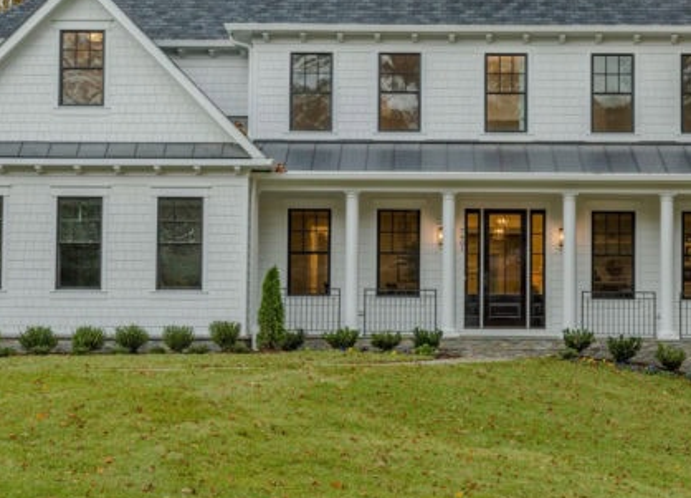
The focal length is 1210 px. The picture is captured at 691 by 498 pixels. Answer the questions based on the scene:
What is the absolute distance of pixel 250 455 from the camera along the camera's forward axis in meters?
13.1

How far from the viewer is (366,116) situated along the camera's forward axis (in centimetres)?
2461

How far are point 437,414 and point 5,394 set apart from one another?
5.52 m

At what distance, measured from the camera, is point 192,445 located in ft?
43.4

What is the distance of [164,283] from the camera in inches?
905

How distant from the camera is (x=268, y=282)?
22.4m

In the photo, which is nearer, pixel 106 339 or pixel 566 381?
pixel 566 381

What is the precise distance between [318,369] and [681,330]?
8.97 meters

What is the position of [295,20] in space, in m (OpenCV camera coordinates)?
(-1.03, -4.64, 24.63)

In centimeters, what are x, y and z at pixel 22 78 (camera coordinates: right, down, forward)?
(-611, -322, 2314)

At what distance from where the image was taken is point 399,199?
24.5 metres

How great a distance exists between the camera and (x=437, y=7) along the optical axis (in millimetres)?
24979

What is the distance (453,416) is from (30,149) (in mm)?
10848

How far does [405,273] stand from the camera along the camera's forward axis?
2442cm

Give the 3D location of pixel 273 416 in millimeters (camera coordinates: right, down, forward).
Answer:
(-872, 2029, 14833)

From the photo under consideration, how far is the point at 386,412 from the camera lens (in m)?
15.8

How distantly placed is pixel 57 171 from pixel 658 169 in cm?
1143

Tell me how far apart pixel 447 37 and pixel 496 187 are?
351cm

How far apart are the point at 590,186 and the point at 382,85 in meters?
4.78

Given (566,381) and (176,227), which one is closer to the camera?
(566,381)
